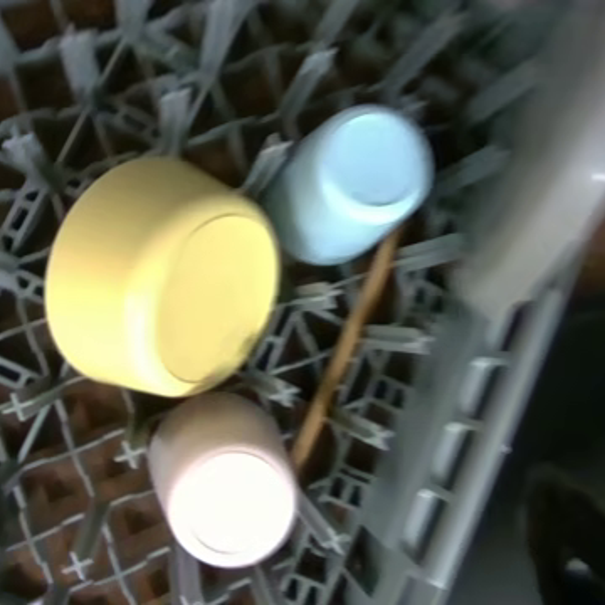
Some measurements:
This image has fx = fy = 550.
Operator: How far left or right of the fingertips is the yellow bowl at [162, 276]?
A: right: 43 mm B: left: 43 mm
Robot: B
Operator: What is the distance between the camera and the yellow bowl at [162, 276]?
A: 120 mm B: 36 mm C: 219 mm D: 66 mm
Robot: C
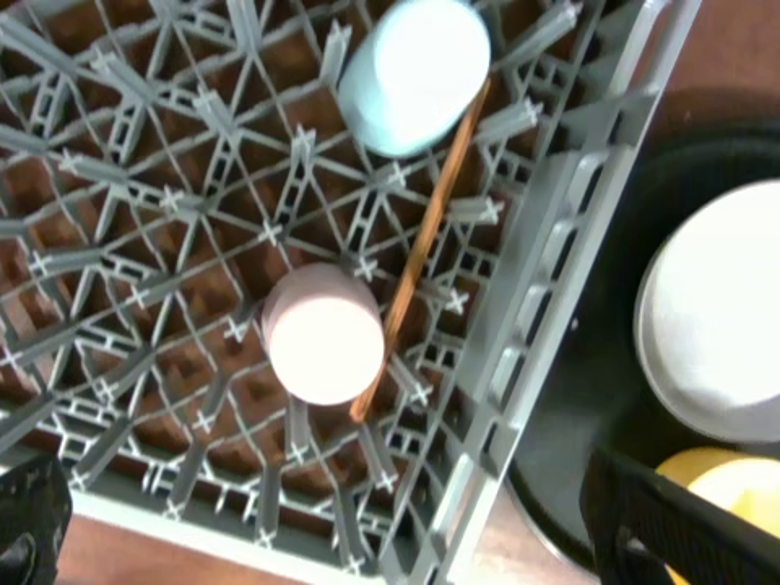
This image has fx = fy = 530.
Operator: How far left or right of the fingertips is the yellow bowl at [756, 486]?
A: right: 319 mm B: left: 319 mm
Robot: A
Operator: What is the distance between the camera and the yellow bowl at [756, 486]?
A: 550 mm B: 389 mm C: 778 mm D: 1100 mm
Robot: B
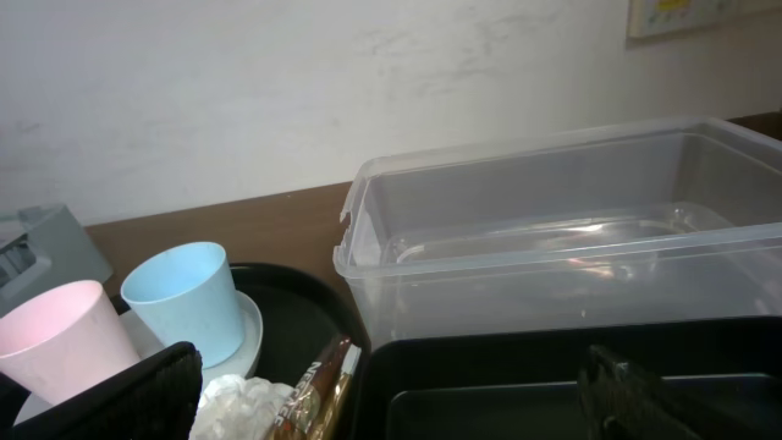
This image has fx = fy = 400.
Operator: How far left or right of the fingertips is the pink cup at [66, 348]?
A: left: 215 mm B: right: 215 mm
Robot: A
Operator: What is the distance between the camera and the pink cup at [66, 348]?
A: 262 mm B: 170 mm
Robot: A
